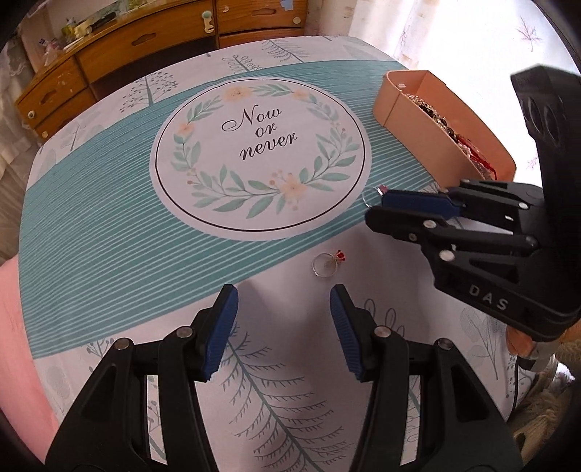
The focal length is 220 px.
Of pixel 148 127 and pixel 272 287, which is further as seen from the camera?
pixel 148 127

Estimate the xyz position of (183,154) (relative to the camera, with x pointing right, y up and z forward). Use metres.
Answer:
(-0.089, 0.064, 0.174)

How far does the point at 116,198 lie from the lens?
15.4 cm

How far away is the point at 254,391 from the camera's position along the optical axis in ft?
0.36

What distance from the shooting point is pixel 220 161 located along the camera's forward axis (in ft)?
0.56

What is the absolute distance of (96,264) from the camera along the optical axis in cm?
13.1

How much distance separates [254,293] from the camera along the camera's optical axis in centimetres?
13.5

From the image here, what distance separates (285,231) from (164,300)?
9.6cm

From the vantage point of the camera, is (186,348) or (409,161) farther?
(409,161)

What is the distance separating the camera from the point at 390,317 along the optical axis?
0.433ft

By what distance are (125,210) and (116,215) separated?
0.40 inches

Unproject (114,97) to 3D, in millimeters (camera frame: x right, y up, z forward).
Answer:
(-256, 196, 217)

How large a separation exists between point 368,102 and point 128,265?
0.955 feet

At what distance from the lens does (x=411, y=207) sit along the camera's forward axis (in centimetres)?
14.2

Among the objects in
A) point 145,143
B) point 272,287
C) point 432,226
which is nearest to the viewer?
point 432,226

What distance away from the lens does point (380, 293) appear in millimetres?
138

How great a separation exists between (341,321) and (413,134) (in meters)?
0.19

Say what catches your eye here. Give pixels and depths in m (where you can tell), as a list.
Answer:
- printed cloth (261, 134): 0.186 m
- pale curtain (471, 36)
